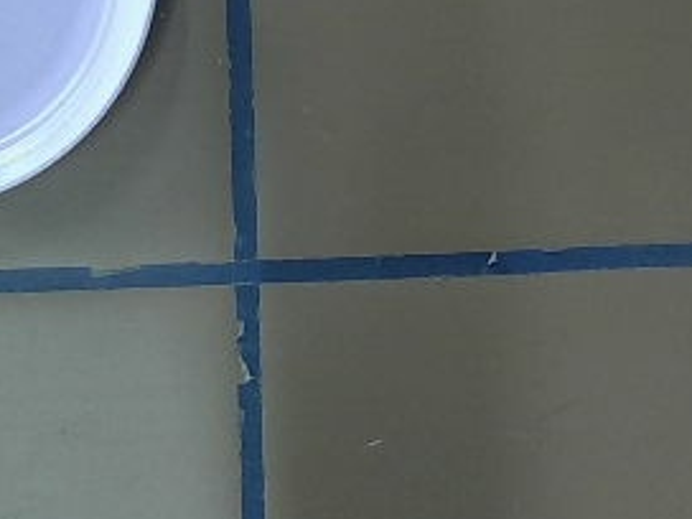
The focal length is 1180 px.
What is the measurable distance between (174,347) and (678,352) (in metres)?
0.21

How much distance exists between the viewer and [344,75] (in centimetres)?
48.9

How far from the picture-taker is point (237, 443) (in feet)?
1.62

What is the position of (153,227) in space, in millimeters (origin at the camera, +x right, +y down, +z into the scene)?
(-79, -13, 484)

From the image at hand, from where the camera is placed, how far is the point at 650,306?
1.673 ft

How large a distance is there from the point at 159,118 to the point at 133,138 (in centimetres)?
1.3

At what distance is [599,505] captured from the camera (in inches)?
20.22

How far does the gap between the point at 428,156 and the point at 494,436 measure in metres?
0.12

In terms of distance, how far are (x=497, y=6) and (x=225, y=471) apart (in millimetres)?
223

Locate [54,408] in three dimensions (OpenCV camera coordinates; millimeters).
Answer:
(-122, 63, 485)

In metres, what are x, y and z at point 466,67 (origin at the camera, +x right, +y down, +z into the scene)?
(0.049, -0.078, 0.494)

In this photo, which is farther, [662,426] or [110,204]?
[662,426]

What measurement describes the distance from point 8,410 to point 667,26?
0.31m

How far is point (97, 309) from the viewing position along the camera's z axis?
1.587 ft

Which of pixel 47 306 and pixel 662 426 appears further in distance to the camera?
pixel 662 426

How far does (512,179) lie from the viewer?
1.639 feet

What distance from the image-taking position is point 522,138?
49.9cm

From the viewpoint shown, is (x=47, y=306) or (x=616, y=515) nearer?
(x=47, y=306)

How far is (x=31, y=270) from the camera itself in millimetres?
480

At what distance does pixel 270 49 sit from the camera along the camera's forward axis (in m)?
0.48

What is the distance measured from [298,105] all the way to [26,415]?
172mm
